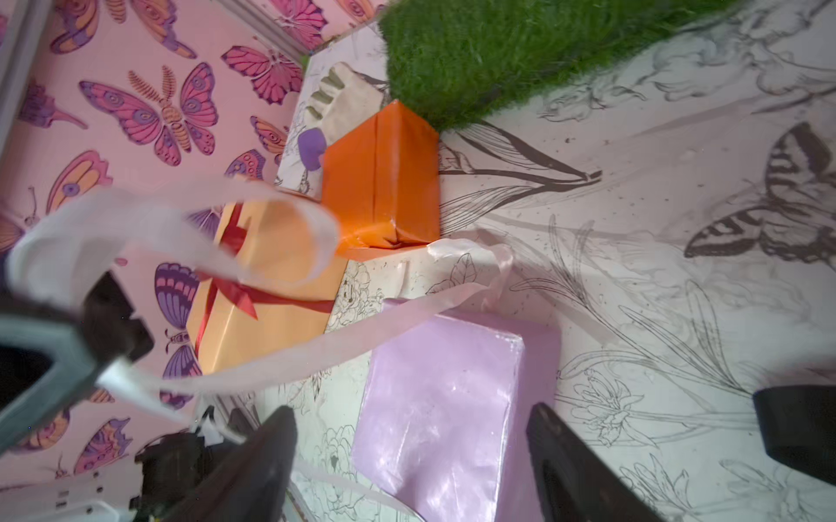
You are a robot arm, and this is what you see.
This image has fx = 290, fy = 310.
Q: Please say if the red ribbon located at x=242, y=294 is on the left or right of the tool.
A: My answer: left.
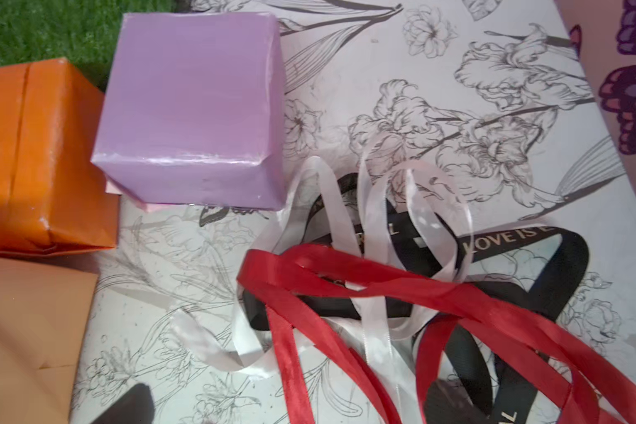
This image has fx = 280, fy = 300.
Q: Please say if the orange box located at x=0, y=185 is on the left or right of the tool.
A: My answer: left.
